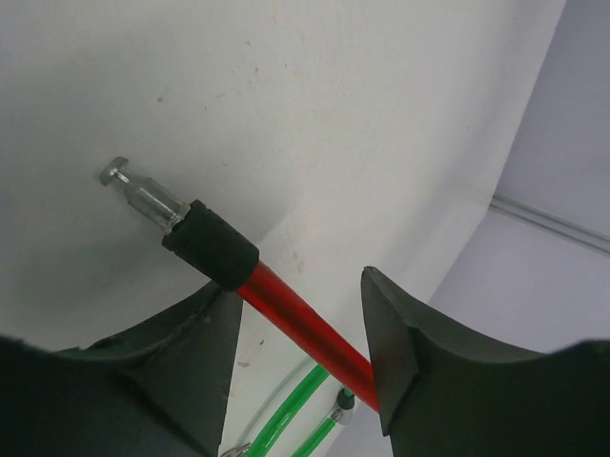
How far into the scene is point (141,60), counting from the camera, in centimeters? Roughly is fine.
That's 10 centimeters.
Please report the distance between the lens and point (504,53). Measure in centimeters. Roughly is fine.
I'd say 37 centimeters.
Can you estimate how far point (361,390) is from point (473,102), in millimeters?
Around 316 millimeters.
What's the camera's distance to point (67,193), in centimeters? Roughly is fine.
10 centimeters.
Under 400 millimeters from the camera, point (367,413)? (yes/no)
No.
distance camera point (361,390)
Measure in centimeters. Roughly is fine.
About 14 centimeters.
